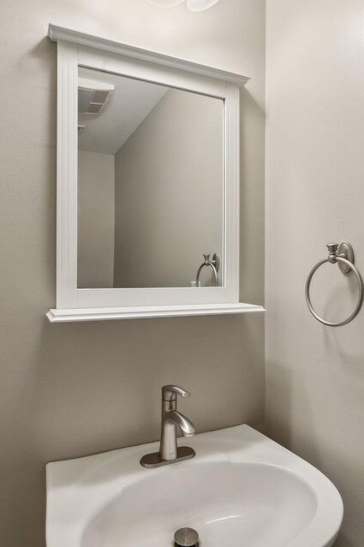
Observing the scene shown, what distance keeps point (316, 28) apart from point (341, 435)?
1.08 meters

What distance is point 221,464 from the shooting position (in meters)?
1.01

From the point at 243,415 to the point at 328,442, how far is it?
0.92 feet

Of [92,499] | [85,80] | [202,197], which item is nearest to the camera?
[92,499]

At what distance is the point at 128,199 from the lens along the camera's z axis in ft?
3.40

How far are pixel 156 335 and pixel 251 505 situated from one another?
50 cm

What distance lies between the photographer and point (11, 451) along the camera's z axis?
925mm

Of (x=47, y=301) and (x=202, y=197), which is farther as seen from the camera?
(x=202, y=197)

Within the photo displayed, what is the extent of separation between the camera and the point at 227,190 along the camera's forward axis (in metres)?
1.19

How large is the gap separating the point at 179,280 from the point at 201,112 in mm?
506

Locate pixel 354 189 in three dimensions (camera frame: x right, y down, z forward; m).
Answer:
(0.42, -0.20, 0.94)

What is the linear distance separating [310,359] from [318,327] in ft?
0.32

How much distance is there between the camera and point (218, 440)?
3.61 ft

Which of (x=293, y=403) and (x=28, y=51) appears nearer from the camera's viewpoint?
(x=28, y=51)

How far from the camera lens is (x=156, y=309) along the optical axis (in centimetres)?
101

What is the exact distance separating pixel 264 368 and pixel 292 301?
0.86 ft

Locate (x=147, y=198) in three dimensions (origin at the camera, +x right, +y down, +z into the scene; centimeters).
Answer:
(-10, -21, 107)

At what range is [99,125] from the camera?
1.00 metres

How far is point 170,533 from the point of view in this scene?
36.6 inches

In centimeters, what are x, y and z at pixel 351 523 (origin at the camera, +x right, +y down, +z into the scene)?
(41, 60, 95)

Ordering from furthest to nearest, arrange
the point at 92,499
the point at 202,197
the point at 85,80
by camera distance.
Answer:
the point at 202,197, the point at 85,80, the point at 92,499

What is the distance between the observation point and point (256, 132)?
1.25 meters

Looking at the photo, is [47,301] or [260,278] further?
[260,278]
